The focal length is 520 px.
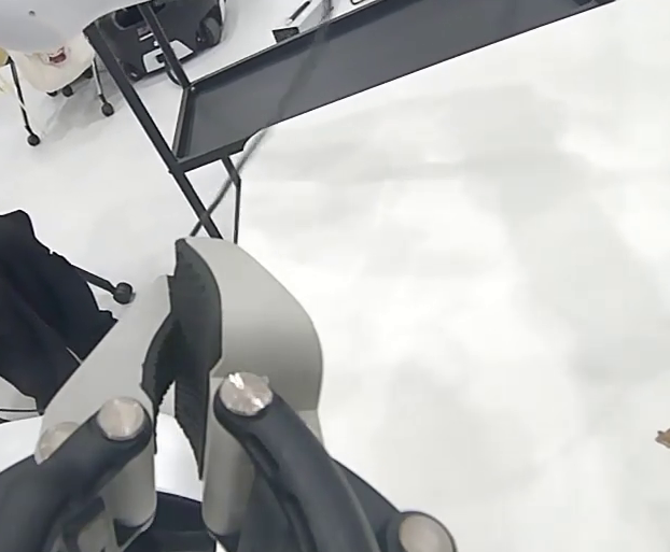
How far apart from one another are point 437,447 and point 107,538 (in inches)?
10.58

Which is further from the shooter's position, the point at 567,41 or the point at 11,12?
the point at 567,41

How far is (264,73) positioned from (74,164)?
1.03 meters

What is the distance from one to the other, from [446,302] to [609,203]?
13.0cm

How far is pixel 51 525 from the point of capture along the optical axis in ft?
0.21

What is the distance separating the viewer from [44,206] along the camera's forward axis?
1549mm

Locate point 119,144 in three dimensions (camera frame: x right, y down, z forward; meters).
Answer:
(-0.731, -0.436, 1.648)

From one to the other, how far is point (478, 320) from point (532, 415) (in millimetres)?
67

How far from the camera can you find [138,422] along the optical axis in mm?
77

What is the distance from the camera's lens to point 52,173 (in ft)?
5.45

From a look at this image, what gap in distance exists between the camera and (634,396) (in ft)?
1.04

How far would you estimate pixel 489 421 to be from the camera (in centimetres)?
32.5

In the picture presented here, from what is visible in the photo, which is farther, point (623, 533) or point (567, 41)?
point (567, 41)

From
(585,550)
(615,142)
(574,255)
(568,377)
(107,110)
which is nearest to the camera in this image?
(585,550)

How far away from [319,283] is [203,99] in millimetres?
690

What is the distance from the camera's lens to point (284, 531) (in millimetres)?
72

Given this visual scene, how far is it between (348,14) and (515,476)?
0.94 m

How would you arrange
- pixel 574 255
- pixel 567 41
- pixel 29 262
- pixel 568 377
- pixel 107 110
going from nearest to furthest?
pixel 568 377 → pixel 574 255 → pixel 567 41 → pixel 29 262 → pixel 107 110

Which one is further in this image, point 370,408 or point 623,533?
point 370,408

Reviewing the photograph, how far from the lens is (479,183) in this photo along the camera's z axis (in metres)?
0.44

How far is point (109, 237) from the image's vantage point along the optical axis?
1367mm

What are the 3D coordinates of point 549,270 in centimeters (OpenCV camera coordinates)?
(13.4, -0.3, 37.8)

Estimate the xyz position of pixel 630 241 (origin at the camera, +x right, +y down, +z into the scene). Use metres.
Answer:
(0.181, -0.021, 0.376)
